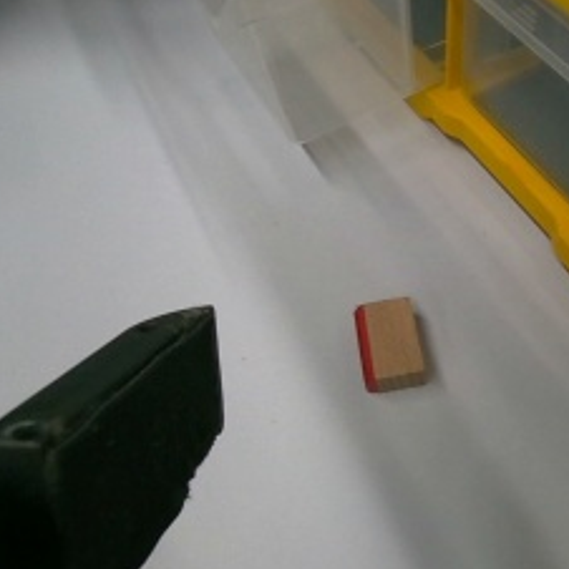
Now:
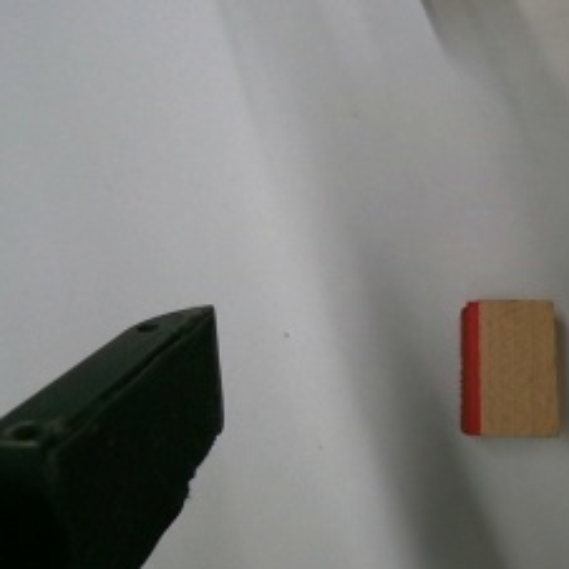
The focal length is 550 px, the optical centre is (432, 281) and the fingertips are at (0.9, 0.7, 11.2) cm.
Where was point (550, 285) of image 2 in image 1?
[412, 297]
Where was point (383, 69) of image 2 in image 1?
[290, 195]
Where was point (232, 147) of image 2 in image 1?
[194, 253]
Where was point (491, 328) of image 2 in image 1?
[373, 318]
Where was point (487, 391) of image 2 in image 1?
[376, 355]
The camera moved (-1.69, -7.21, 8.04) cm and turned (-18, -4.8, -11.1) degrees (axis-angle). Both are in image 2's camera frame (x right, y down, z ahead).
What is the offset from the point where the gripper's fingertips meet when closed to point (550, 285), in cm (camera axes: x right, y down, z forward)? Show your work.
Match in image 1: (412, 297)
Lens distortion: small
Without the rotation = (412, 297) rotated by (18, 4.8, 11.1) degrees = (473, 121)
Shift in y = 121 - 285 = -164 px
Pixels from centre = 121 - 281 = -160 px
Depth = (focal length * move down - pixels from centre * move ahead) / shift = (550 * (-7.21) - (-160) * 8.04) / (-164) = (-3965.5 - (-1286.4)) / (-164) = -2679.1 / (-164) = 16.3 cm
Right of the camera = (x - centre x) * depth / focal length = (550 - 432) * 16.3 / 550 = 3.5 cm
Down from the camera = (y - centre y) * depth / focal length = (285 - 281) * 16.3 / 550 = 0.1 cm
Offset = (right, down, depth) - fingertips = (3.5, 0.1, 16.3) - (0.9, 0.7, 11.2) = (2.6, -0.6, 5.1) cm
Between the fingers? no
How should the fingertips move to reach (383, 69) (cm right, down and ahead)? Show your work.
Match in image 1: (290, 195)
Lens distortion: small
Without the rotation = (290, 195) rotated by (18, 4.8, 11.1) degrees = (364, -19)
Shift in y = -19 - 69 = -88 px
Pixels from centre = -19 - 281 = -300 px
Depth = (focal length * move down - pixels from centre * move ahead) / shift = (550 * (-7.21) - (-300) * 8.04) / (-88) = (-3965.5 - (-2412)) / (-88) = -1553.5 / (-88) = 17.7 cm
Right of the camera = (x - centre x) * depth / focal length = (383 - 432) * 17.7 / 550 = -1.6 cm
Down from the camera = (y - centre y) * depth / focal length = (69 - 281) * 17.7 / 550 = -6.8 cm
Offset = (right, down, depth) - fingertips = (-1.6, -6.8, 17.7) - (0.9, 0.7, 11.2) = (-2.5, -7.5, 6.5) cm
Between the fingers? no
